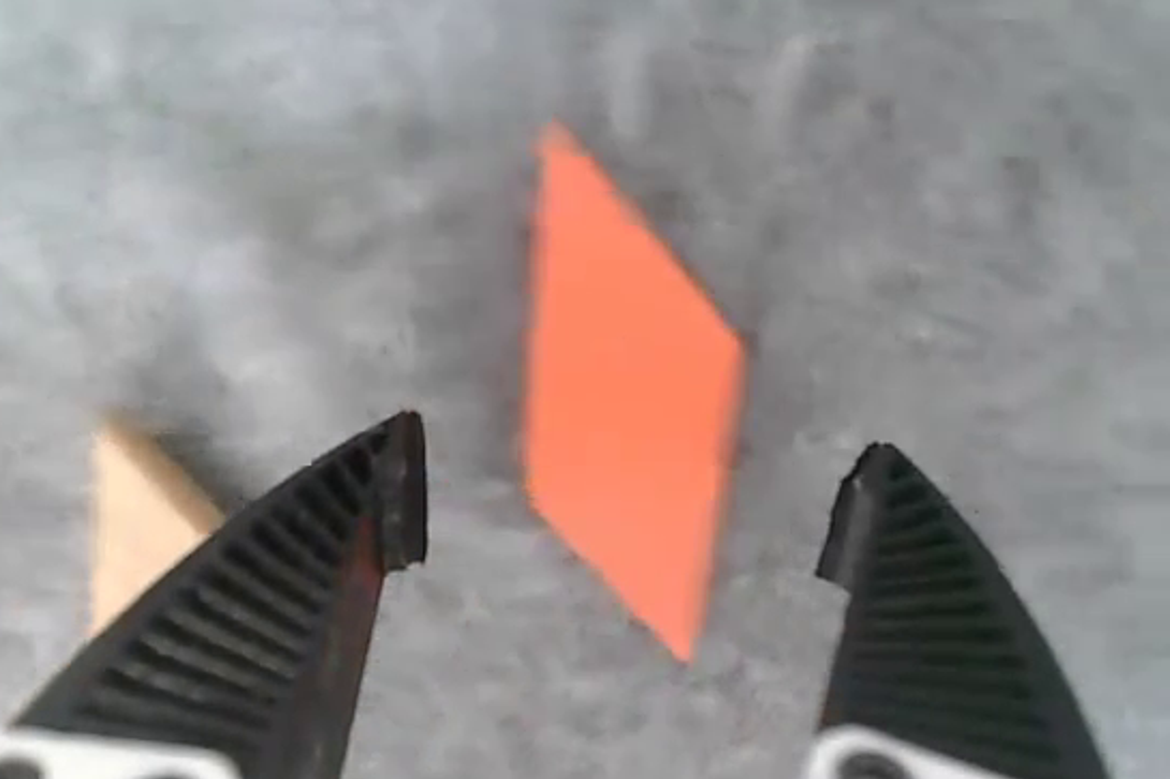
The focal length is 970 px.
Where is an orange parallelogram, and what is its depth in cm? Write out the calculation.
Location: (630, 393)
Edge pixels: (522, 386), (742, 400)
Span in the image = sqrt((742 - 522)^2 + (400 - 386)^2) = 220 px
True span: about 3.1 cm
Depth = focal length * true span / span in the image = 970 * 3.1 / 220 = 13.7 cm
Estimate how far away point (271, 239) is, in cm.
13.0
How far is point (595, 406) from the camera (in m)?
0.136
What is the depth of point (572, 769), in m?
0.153
